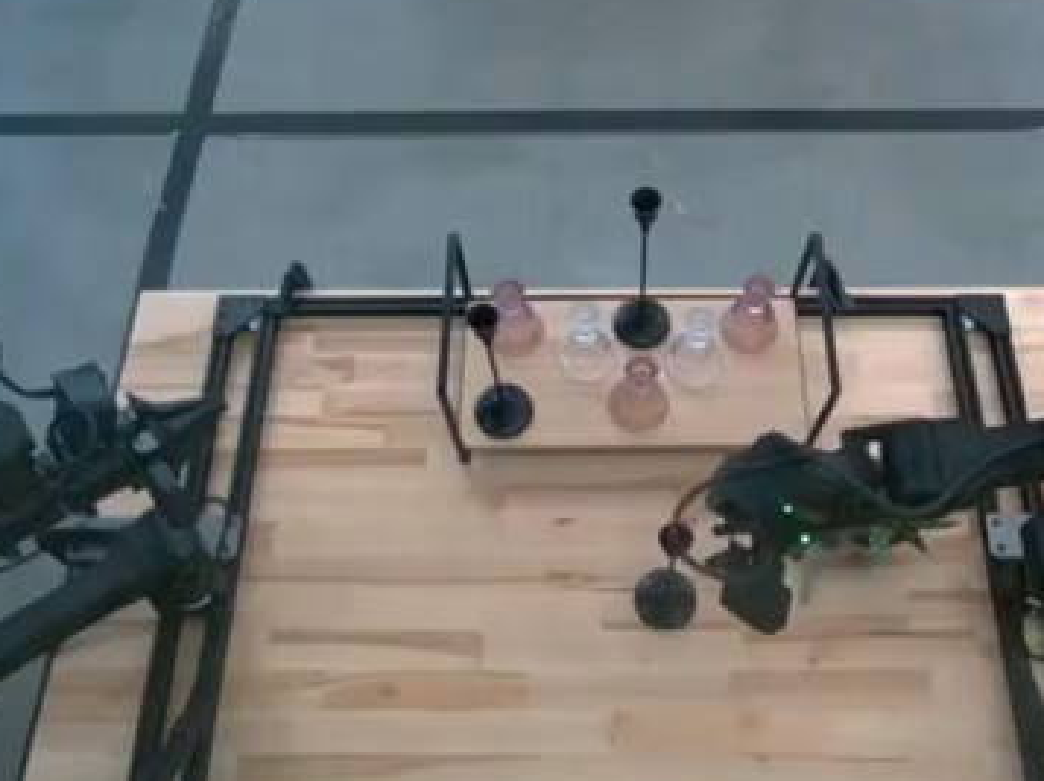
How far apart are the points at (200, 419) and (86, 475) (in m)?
0.102
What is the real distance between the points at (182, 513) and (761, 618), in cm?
49.1
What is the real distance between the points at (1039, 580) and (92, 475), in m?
0.862
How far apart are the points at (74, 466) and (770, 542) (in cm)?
58.5
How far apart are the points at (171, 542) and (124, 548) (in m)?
0.043
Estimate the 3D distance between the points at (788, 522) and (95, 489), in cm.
58.0
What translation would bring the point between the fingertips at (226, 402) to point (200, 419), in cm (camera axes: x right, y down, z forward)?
-1.2, 1.6, -2.9
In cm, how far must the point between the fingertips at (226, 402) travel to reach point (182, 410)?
3.9
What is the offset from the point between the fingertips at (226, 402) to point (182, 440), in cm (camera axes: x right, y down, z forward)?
-2.7, 3.4, -3.0
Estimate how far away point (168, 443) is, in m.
0.776
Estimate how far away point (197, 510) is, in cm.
76.5
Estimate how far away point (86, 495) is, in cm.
76.0
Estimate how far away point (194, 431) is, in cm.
81.7
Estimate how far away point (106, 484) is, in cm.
76.8
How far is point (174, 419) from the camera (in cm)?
82.2
